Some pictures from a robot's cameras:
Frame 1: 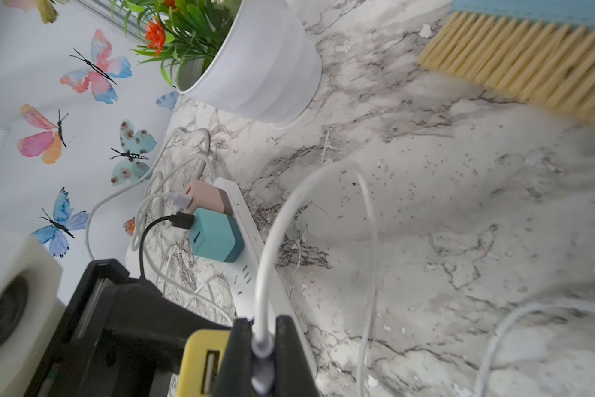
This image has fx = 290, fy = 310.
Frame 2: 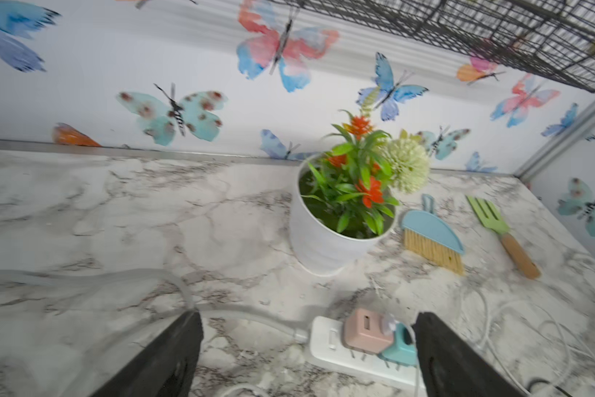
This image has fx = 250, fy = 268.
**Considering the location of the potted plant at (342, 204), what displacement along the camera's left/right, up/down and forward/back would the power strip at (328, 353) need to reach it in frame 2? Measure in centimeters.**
Right: 1.4 cm / up: 15.3 cm / back: 1.0 cm

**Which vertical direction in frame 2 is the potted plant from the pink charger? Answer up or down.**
Up

